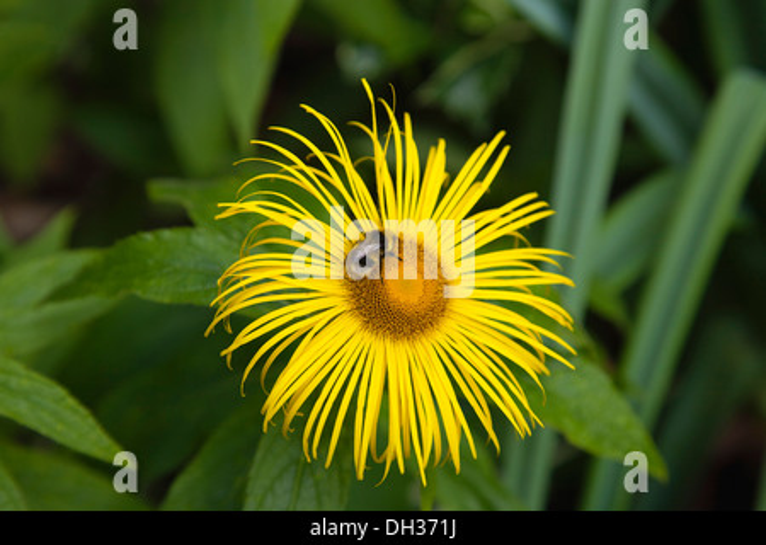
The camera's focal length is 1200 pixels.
Of the yellow flower and point (135, 435), the lower depth value goes to the yellow flower.
The estimated depth of the broad green leaf at (160, 266) from the camera is 28.5 centimeters.
The distance between the camera and point (407, 368) comes out to 27.1 centimeters.
By my estimate, the golden flower disc is 27.3 centimeters from the camera.
